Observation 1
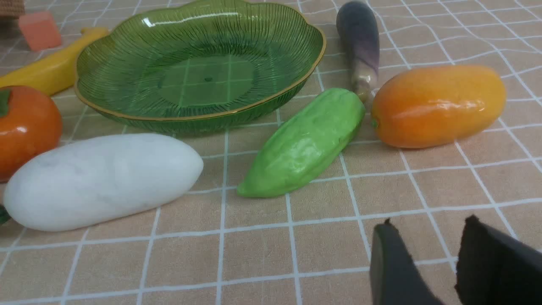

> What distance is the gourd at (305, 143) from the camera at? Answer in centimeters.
26.8 cm.
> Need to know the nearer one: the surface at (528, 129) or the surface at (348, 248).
The surface at (348, 248) is nearer.
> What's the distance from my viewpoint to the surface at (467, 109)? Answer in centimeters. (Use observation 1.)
28.4 cm.
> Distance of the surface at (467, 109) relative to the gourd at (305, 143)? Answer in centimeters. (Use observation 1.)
Around 12.4 cm.
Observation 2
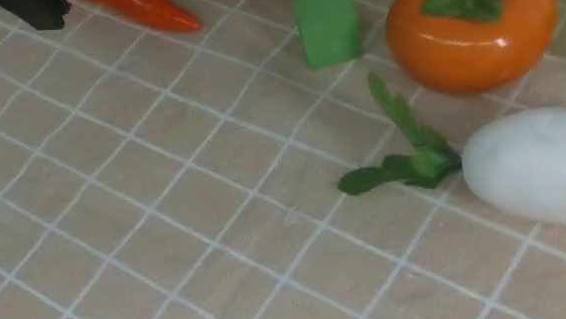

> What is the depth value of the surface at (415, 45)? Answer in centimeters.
The camera is 51.2 cm from the surface at (415, 45).
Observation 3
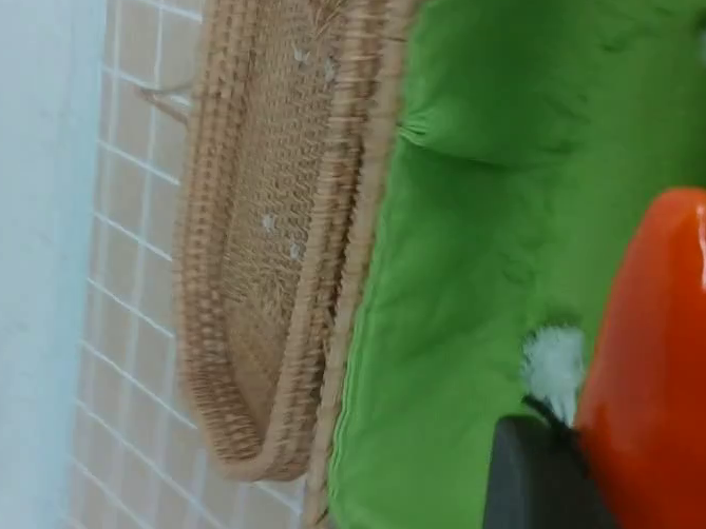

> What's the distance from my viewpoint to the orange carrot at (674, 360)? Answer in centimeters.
It's 9.5 cm away.
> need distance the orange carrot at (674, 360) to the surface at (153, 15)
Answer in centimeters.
48.3 cm or so.
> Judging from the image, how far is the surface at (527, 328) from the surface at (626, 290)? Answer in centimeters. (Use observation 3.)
Estimated: 25.1 cm.
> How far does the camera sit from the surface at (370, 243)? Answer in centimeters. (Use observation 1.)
The surface at (370, 243) sits about 25.4 cm away.
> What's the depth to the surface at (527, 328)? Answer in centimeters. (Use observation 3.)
Approximately 35.0 cm.
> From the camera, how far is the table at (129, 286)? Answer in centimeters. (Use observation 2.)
That's 49.8 cm.
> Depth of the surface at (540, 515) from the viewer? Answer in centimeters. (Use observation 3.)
Around 9.4 cm.
